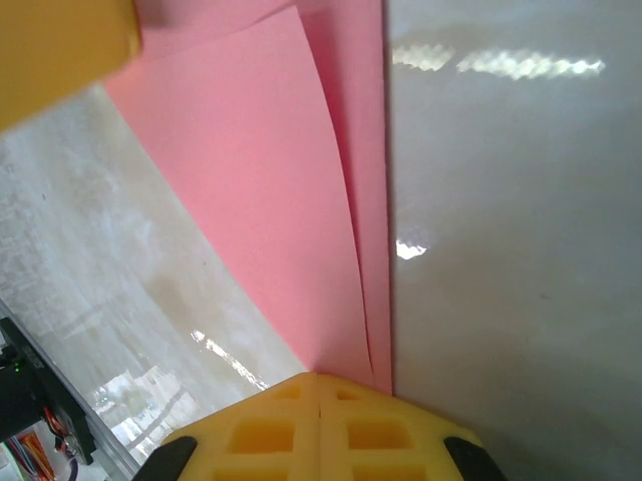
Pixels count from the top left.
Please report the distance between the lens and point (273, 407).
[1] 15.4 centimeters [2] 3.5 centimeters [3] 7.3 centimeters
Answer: [3]
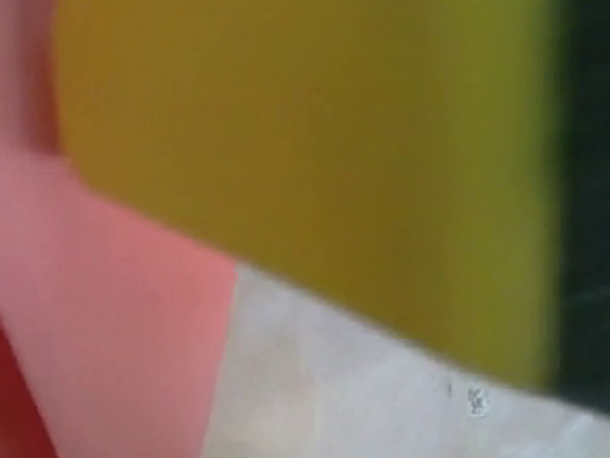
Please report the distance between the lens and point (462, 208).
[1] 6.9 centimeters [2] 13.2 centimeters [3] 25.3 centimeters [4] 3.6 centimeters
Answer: [4]
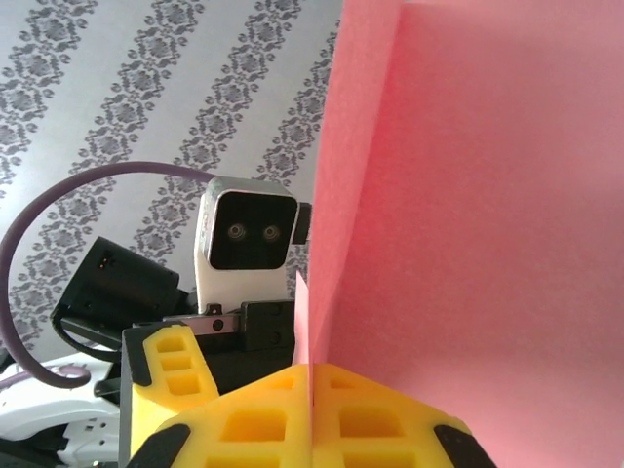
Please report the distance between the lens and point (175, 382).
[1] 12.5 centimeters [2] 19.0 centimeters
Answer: [1]
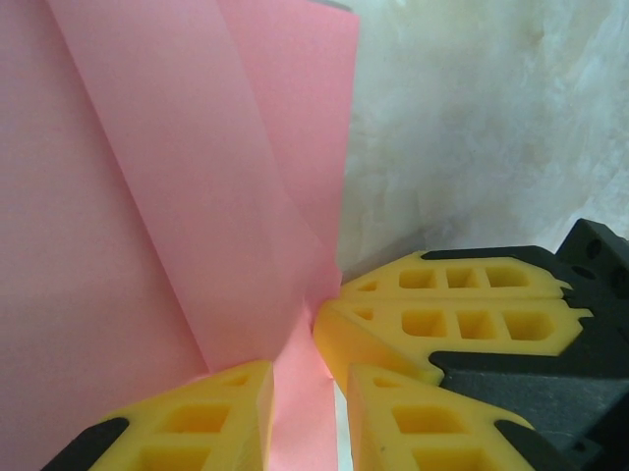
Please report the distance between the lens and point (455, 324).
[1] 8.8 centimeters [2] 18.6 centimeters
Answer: [1]
